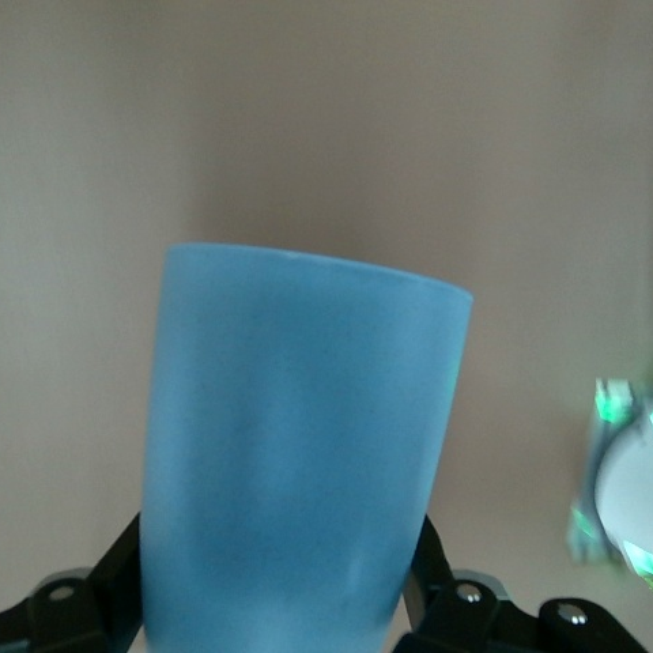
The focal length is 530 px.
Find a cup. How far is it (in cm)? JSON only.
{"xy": [304, 373], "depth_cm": 9.8}
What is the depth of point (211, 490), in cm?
10.4
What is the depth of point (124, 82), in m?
0.375
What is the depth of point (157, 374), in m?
0.114
